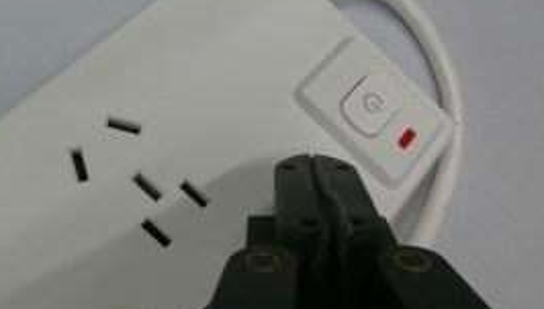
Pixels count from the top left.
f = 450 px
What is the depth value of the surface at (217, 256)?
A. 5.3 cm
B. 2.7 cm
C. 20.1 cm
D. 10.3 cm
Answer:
D
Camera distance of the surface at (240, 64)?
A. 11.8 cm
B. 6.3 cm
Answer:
A
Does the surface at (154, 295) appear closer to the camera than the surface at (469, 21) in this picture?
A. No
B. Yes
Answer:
B
